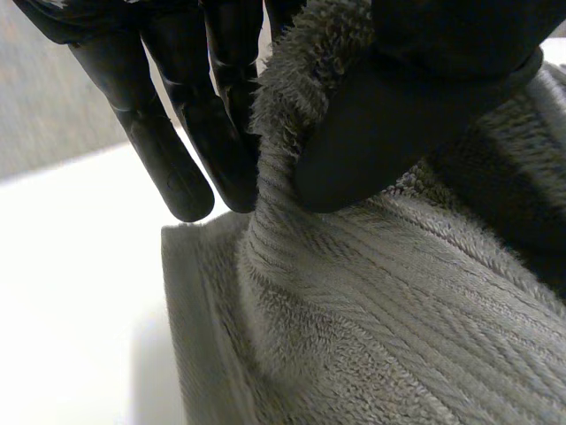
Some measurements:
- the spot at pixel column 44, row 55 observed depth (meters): 0.505
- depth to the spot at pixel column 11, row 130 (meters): 0.523
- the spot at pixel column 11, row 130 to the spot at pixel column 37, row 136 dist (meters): 0.033
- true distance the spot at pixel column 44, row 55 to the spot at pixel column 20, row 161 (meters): 0.167
